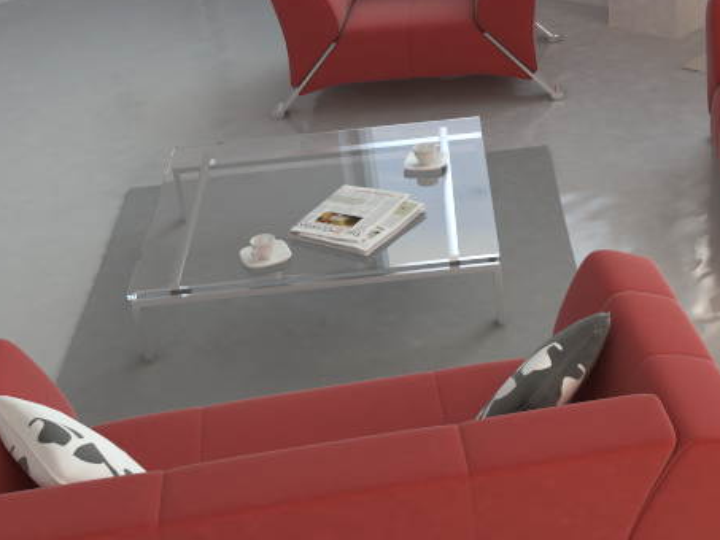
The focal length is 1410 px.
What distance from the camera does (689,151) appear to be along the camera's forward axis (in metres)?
5.47

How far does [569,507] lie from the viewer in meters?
2.79

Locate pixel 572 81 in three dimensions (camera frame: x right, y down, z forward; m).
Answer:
(0.95, -0.84, 6.23)

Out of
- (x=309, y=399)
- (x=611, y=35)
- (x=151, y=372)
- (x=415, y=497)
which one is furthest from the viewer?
(x=611, y=35)

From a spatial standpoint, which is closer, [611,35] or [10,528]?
[10,528]

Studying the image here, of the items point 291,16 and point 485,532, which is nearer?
point 485,532

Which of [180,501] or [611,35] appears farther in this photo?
[611,35]

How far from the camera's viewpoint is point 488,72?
6.01m

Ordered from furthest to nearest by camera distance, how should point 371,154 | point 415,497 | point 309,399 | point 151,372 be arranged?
point 371,154 > point 151,372 > point 309,399 > point 415,497

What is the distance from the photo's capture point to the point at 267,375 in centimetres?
445

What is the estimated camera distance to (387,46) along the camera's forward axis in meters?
5.99

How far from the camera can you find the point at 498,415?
3.01 meters

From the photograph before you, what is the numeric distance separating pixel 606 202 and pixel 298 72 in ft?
5.32

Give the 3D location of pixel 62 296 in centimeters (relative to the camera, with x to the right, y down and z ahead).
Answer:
(-104, 9, 509)

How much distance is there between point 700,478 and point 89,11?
5861 mm

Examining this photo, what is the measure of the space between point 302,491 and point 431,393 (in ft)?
2.90

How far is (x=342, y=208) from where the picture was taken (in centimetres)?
468

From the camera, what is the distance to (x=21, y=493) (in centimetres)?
287

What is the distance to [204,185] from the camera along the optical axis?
506 centimetres

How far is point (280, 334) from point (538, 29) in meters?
2.85

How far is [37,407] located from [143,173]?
111 inches

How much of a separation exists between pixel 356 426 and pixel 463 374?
12.7 inches

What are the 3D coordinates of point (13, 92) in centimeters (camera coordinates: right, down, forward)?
(-165, -85, 692)
